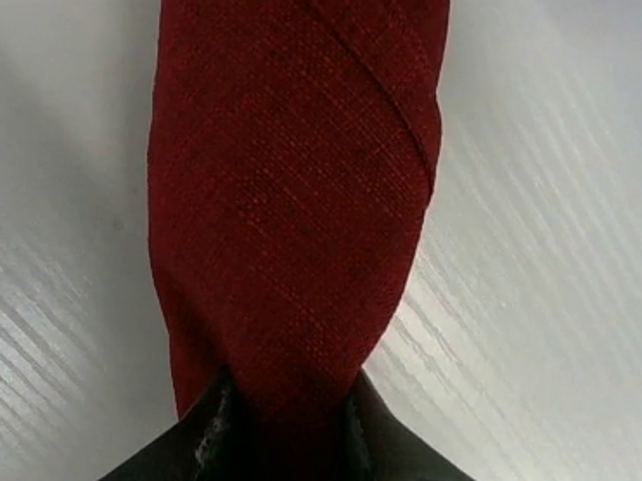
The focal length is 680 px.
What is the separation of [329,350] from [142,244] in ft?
0.164

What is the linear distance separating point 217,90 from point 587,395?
132 millimetres

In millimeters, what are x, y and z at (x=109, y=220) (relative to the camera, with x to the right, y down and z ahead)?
(-46, -4, 145)

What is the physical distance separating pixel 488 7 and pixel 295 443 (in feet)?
0.357

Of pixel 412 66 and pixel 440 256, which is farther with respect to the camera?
pixel 440 256

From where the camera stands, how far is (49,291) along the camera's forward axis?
0.144 meters

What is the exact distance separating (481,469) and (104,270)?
0.112 metres

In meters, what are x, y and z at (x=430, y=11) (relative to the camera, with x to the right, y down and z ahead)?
(0.021, -0.044, 0.133)

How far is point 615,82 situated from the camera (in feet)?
0.575

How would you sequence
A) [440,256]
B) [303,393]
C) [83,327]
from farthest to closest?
[440,256]
[83,327]
[303,393]

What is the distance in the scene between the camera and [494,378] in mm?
178

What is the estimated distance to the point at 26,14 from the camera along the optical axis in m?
0.135

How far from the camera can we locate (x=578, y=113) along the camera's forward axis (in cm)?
17.4

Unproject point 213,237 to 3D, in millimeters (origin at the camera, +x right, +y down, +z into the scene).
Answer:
(-20, 0, 127)

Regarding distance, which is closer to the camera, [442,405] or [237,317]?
[237,317]

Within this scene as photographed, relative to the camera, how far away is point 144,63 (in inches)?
5.63

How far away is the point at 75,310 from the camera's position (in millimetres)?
146

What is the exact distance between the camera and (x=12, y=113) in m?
0.137

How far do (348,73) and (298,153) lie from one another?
0.017 m

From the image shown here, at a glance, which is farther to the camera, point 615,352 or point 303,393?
point 615,352

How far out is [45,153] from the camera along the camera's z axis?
14.0cm

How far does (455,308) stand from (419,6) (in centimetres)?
7.5

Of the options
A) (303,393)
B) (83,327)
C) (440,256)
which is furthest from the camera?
(440,256)
